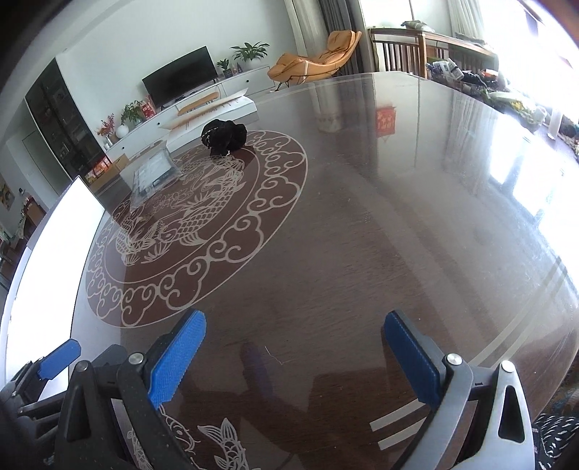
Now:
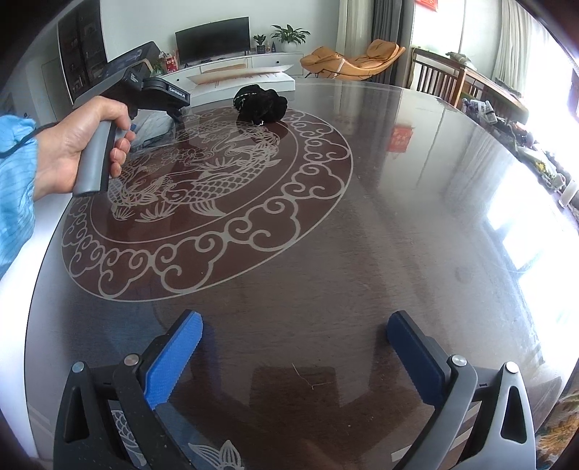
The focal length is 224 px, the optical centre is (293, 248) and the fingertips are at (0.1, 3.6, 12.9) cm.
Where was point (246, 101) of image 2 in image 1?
[210, 137]
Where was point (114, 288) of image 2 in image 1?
[133, 318]
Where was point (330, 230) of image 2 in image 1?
[288, 232]
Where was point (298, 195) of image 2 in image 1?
[260, 209]
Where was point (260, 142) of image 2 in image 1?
[229, 171]
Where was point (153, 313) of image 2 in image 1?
[164, 329]
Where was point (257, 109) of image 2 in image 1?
[220, 141]
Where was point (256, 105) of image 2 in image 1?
[218, 139]
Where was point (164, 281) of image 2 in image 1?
[169, 303]
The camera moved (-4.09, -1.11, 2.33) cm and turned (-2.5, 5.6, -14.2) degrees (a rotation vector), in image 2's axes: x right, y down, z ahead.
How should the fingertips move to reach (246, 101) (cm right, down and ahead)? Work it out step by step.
Same point in image 1: (210, 137)
Lens distortion: significant, but it mostly cancels in the depth
Corrected for the turn = (210, 137) rotated by (2.5, -5.6, 14.2) degrees = (215, 99)
Shift in x = 215 - 246 = -31 px
Pixels from centre = 215 - 293 = -78 px
Depth = (focal length · move right - pixels from centre · move ahead) / shift = (224 · (-4.09) - (-78) · 2.33) / (-31) = (-916.16 - (-181.74)) / (-31) = -734.42 / (-31) = 23.7 cm
Right of the camera ≈ -6.0 cm
Down from the camera ≈ -18.9 cm
From the fingertips = (right, down, depth) - fingertips = (-6.0, -18.9, 23.7) - (0.1, 3.6, 12.9) = (-6.1, -22.5, 10.8) cm
Would closing now pinch that exact spot? no
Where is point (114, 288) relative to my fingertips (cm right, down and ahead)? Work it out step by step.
Same point in image 1: (133, 318)
Lens distortion: too large to triangulate
Estimated depth ≈ 12.0 cm
Right of the camera ≈ -12.8 cm
Down from the camera ≈ 2.9 cm
From the fingertips = (right, down, depth) - fingertips = (-12.8, 2.9, 12.0) - (0.1, 3.6, 12.9) = (-12.9, -0.7, -0.9) cm
Would closing now pinch that exact spot? no
